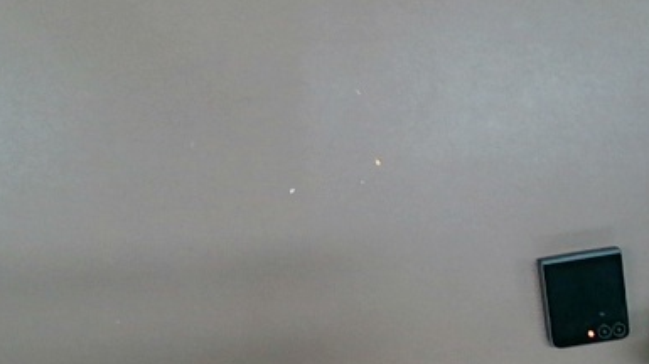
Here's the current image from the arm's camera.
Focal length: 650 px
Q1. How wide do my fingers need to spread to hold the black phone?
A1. 71 mm

